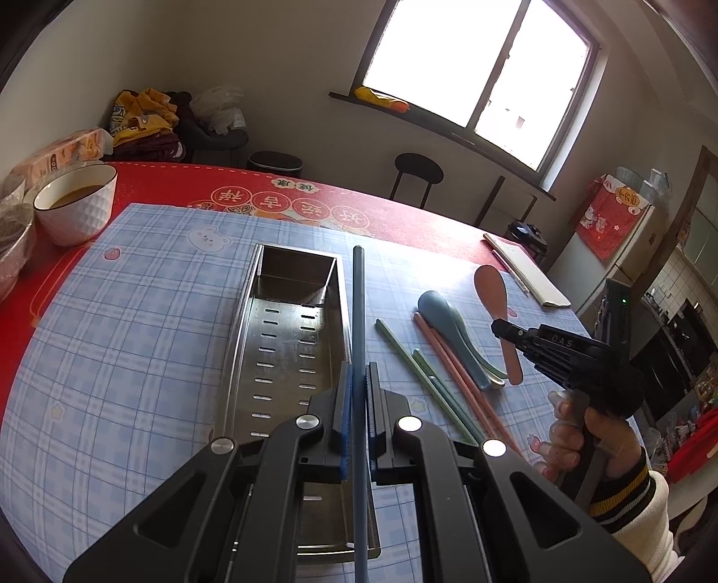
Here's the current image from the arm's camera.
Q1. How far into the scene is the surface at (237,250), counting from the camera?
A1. It's about 12.8 inches away.

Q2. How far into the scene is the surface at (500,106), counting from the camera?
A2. It's about 46.0 inches away.

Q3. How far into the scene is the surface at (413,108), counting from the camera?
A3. It's about 45.1 inches away.

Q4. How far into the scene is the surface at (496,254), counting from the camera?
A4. It's about 24.1 inches away.

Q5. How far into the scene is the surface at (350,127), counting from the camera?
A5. It's about 42.8 inches away.

